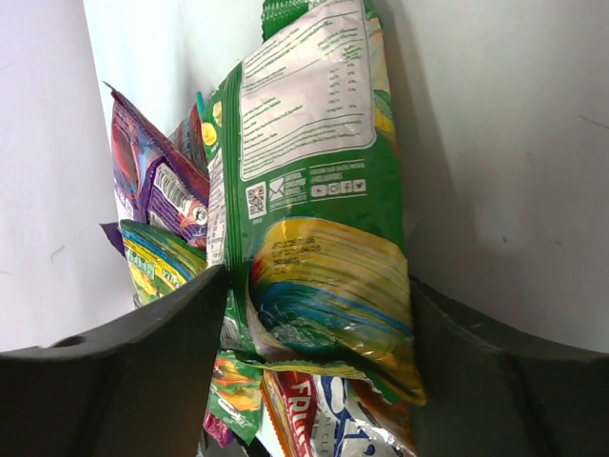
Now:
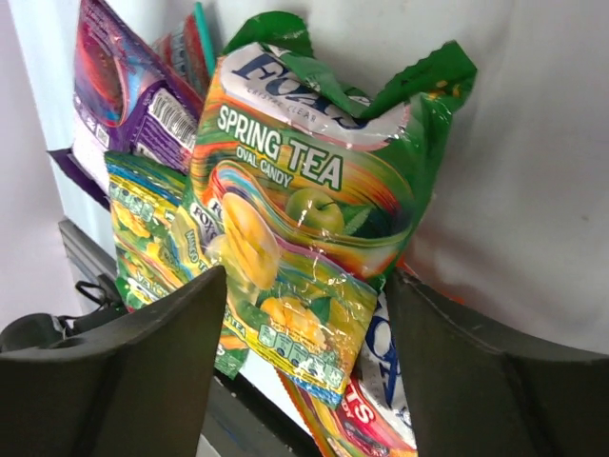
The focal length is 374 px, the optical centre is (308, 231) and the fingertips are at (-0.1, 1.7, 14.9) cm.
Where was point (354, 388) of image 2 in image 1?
[306, 448]
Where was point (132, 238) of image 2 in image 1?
[145, 296]
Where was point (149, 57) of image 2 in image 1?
[152, 138]
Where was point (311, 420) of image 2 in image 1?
out of view
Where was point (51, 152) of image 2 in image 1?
[103, 225]
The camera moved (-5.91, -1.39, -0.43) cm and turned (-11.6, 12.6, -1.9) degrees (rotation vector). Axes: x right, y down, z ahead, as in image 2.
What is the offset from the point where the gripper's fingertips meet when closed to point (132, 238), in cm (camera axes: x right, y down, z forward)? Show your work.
Match in image 1: (145, 296)
Lens distortion: small
Without the rotation = (145, 296) rotated by (11.6, -12.6, 1.9) degrees = (37, 215)
Parallax in x = 37 − 132 = -95 px
Pixels from centre = 37 − 308 = -271 px
Depth = (focal length × move right − pixels from centre × move ahead) / parallax = (374 × (-5.91) − (-271) × (-0.43)) / (-95) = (-2210.34 − 116.53) / (-95) = -2326.87 / (-95) = 24.5 cm
Right of the camera ≈ -11.7 cm
Down from the camera ≈ 0.5 cm
Offset = (right, down, depth) − fingertips = (-11.7, 0.5, 24.5) − (-0.1, 1.7, 14.9) = (-11.6, -1.2, 9.6) cm
If I closed now, would that point be between the fingertips? no
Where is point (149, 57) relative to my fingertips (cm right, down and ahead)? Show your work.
Match in image 1: (152, 138)
Lens distortion: small
Without the rotation = (152, 138) rotated by (11.6, -12.6, 1.9) degrees = (30, 24)
Parallax in x = 30 − 149 = -119 px
Pixels from centre = 30 − 308 = -278 px
Depth = (focal length × move right − pixels from centre × move ahead) / parallax = (374 × (-5.91) − (-278) × (-0.43)) / (-119) = (-2210.34 − 119.54) / (-119) = -2329.88 / (-119) = 19.6 cm
Right of the camera ≈ -8.5 cm
Down from the camera ≈ -9.2 cm
Offset = (right, down, depth) − fingertips = (-8.5, -9.2, 19.6) − (-0.1, 1.7, 14.9) = (-8.4, -10.9, 4.7) cm
If I closed now, would that point be between the fingertips? no
